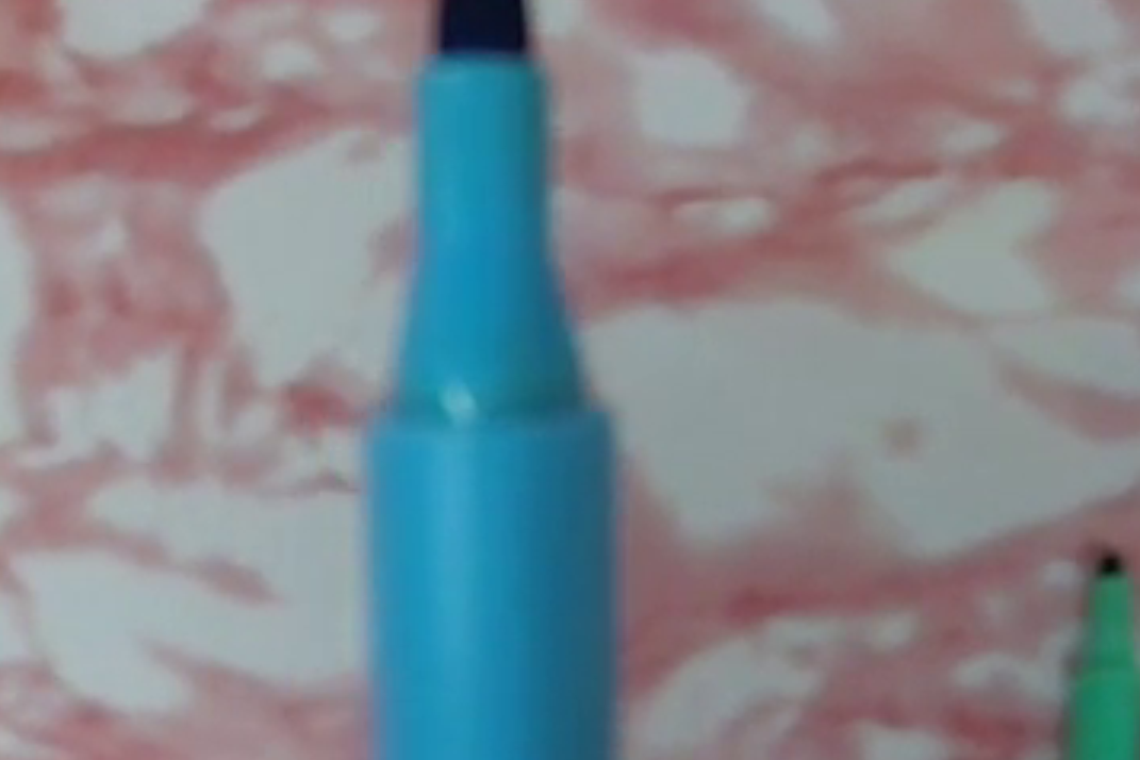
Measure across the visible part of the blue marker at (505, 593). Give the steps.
Real size ≈ 1.3 cm
Endpoints: (373, 596), (613, 592)
Size in the image = √((613 − 373)² + (596 − 592)²) = 240 px
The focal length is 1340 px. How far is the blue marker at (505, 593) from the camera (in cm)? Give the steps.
Depth = focal length × real size / size in the image = 1340 × 1.3 / 240 = 7.3 cm
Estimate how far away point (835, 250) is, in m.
0.294
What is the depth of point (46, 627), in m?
0.266
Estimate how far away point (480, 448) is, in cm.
6.8
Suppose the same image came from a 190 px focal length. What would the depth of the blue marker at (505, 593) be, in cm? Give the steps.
Depth = focal length × real size / size in the image = 190 × 1.3 / 240 = 1.0 cm
